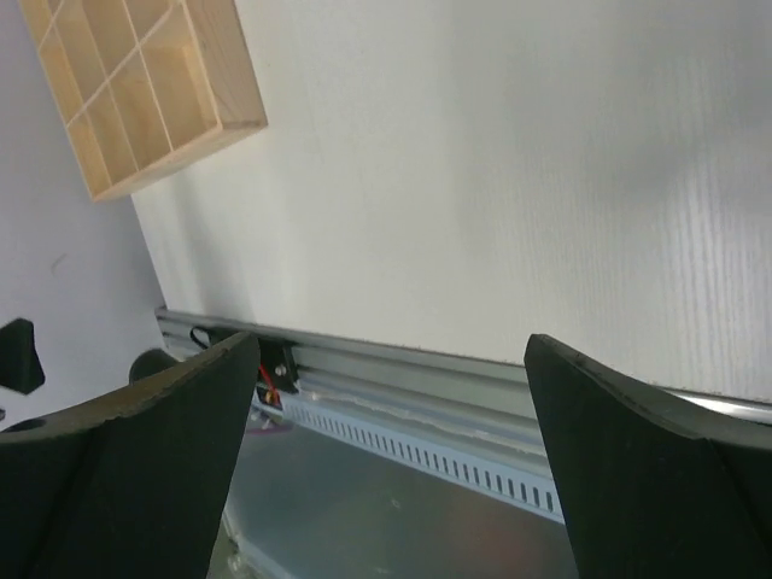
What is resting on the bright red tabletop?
The tabletop is white, not red; a wooden divided box is on it.

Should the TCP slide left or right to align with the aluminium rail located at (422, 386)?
right

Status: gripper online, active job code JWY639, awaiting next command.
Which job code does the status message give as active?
The active job code is JWY639.

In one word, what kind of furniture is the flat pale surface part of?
Table

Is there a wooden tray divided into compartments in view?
Yes, a wooden tray with compartments is at the upper left.

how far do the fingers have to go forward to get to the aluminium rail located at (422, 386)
around 0.126 m

